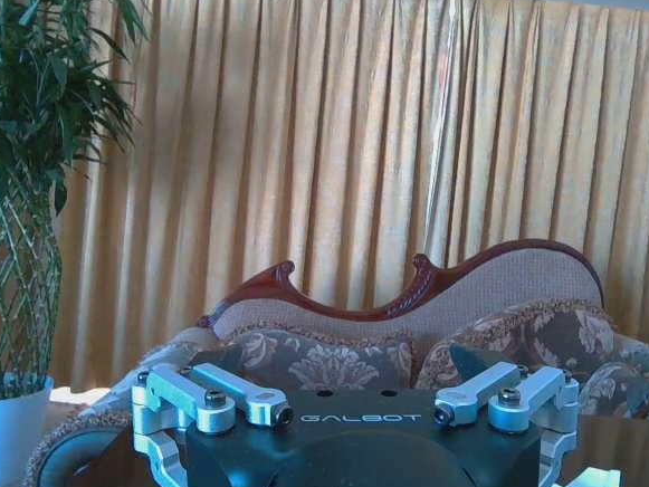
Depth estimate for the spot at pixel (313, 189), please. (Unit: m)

About 2.342 metres.

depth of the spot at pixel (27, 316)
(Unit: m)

About 1.654 metres.

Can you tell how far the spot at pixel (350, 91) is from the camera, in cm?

About 232.9 centimetres.

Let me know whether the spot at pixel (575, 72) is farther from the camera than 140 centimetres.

Yes.

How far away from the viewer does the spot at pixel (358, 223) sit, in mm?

About 2358 millimetres.

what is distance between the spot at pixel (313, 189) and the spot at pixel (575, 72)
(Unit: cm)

About 157.4 centimetres.

